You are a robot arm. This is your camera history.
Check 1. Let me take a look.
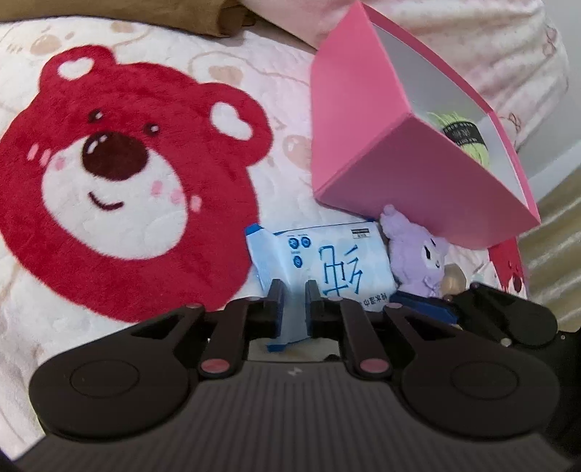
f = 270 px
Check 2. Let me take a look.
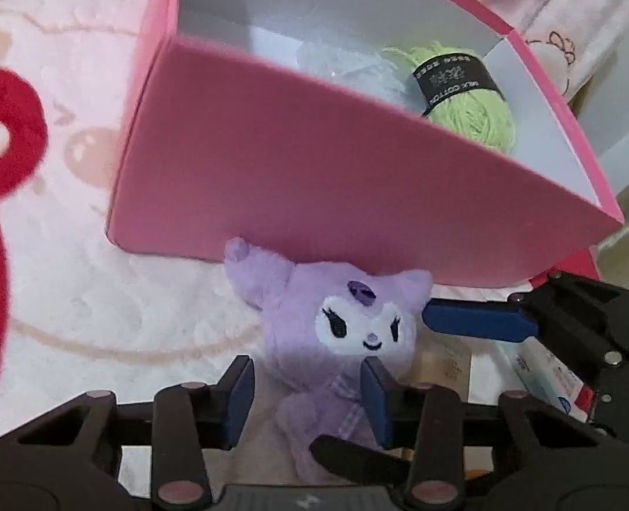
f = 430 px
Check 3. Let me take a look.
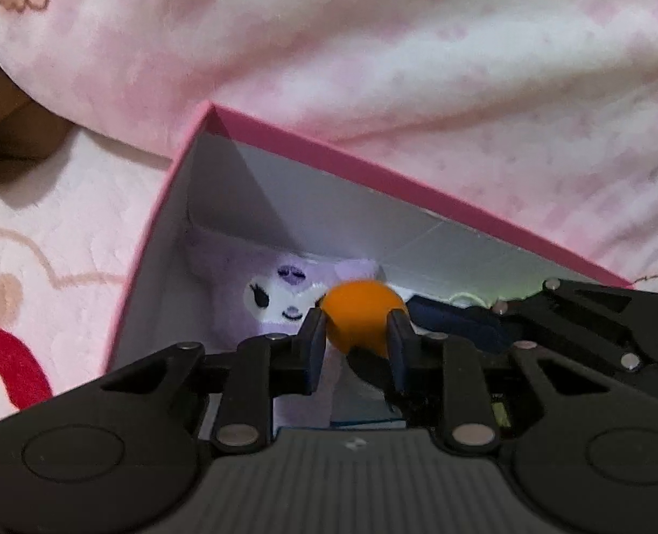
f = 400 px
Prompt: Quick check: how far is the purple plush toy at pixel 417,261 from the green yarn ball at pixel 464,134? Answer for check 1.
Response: 0.232 metres

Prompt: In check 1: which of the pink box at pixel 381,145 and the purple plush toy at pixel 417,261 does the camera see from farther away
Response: The purple plush toy

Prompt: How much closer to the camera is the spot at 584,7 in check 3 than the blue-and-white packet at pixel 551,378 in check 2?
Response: 0.132 metres

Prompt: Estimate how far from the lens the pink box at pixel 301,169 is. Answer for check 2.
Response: 0.141 metres

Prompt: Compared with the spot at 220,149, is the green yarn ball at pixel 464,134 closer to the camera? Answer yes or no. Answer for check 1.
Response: No

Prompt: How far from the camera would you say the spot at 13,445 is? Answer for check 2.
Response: 0.059 metres

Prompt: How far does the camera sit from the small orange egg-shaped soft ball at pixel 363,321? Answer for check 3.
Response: 0.159 metres

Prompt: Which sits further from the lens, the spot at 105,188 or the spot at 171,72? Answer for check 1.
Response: The spot at 171,72

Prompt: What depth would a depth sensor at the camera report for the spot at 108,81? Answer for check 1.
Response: 0.166 metres

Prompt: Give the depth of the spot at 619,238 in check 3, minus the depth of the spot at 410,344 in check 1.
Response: 0.155 metres

